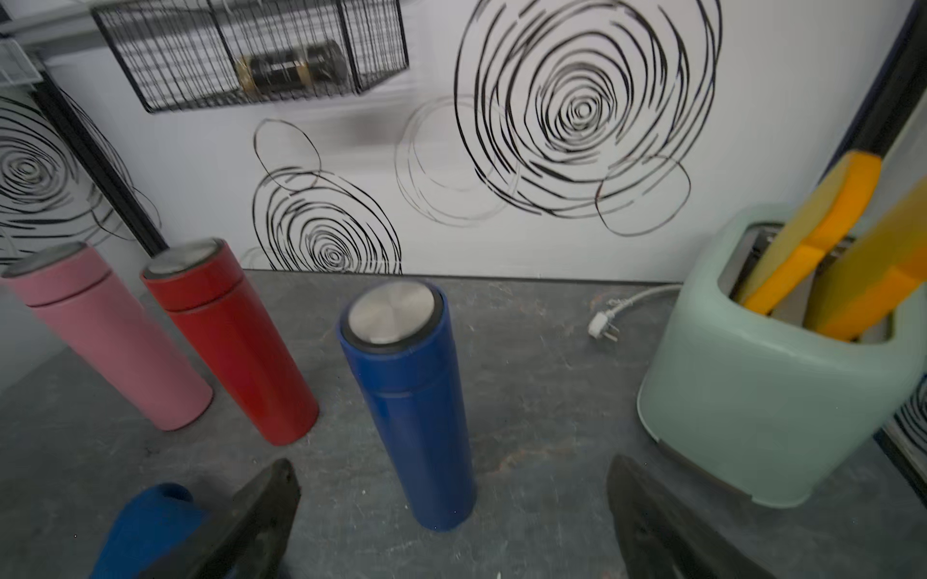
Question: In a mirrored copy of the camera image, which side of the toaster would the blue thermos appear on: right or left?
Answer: Right.

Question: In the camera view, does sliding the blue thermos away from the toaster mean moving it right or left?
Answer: Left.

